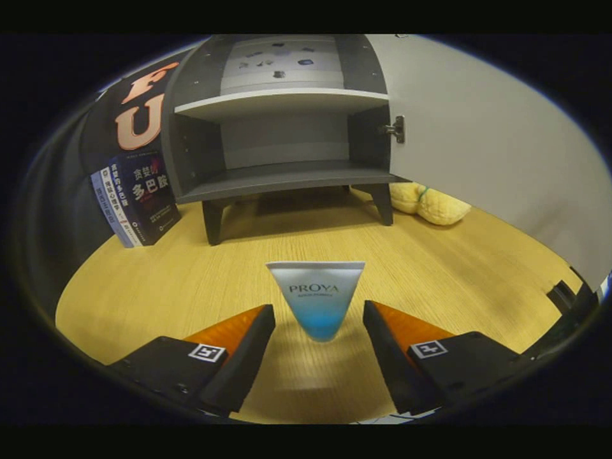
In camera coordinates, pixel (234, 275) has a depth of 31.2 centimeters.
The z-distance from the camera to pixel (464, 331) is 16.5 centimeters.
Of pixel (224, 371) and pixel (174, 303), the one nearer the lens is pixel (224, 371).
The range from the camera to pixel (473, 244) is 32.8 centimeters.
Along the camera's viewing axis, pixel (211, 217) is 40.1 centimeters out.
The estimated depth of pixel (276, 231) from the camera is 43.6 centimeters.
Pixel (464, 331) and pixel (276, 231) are 39.2 centimeters apart.
